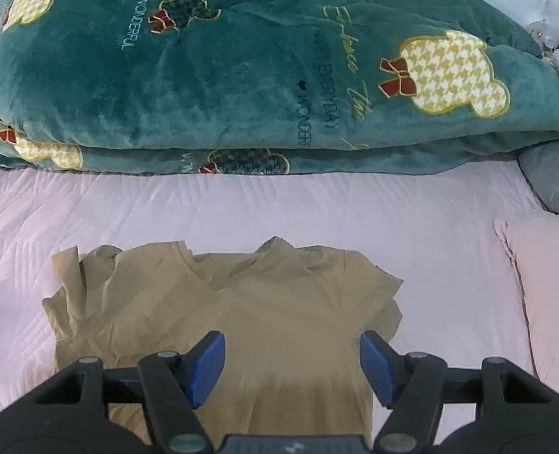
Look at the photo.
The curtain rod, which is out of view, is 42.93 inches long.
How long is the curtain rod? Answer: The curtain rod is 42.93 inches long.
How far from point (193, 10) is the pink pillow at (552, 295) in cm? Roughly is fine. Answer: 88
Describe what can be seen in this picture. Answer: A brown garment lies spread out on a pale pink quilted bed surface, with a thick green blanket decorated with appliqués and lettering behind it. Black gripper parts with blue pads reach in from the bottom, and parts of pillows or cushions show at the right edge.
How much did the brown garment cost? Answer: The photo doesn't show what the garment cost, so I can't tell.
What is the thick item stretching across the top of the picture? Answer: A green patterned blanket
